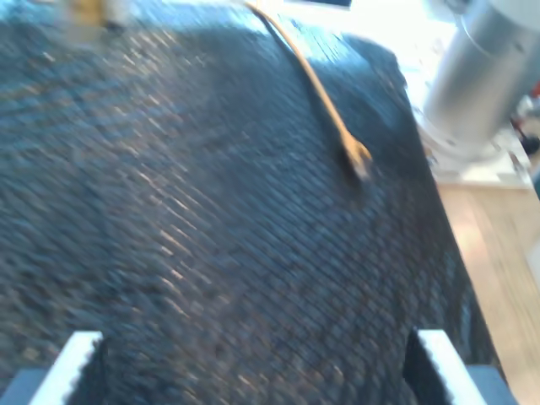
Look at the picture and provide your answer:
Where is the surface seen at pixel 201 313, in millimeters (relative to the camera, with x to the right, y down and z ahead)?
(-43, 67, 321)

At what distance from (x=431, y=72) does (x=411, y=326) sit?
41.6cm

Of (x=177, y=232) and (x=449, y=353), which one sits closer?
(x=449, y=353)

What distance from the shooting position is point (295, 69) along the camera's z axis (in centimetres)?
47.8

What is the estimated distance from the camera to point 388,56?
1.720 ft

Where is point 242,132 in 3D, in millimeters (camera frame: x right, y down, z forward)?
(-23, -60, 420)

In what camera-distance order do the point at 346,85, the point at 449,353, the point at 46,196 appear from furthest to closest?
the point at 346,85 > the point at 46,196 > the point at 449,353

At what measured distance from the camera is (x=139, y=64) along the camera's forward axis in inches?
17.32

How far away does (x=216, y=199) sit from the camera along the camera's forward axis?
14.79 inches

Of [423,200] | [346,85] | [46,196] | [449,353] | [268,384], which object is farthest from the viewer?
[346,85]

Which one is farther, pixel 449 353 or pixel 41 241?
pixel 41 241

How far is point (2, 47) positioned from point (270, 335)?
1.041 ft

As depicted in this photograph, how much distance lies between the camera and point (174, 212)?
0.36 meters

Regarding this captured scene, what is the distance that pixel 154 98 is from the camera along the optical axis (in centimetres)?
42.2

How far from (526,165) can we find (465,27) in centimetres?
17.0

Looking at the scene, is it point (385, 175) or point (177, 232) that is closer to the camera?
point (177, 232)

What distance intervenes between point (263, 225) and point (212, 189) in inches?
1.89

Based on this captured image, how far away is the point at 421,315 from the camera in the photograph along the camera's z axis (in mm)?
350

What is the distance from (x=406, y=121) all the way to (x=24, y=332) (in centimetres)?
35.3

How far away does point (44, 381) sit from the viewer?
0.348 feet

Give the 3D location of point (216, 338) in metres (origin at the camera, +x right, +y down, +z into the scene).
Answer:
(-0.033, 0.080, 0.311)

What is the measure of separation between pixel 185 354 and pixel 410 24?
58.4 centimetres

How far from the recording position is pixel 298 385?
304mm
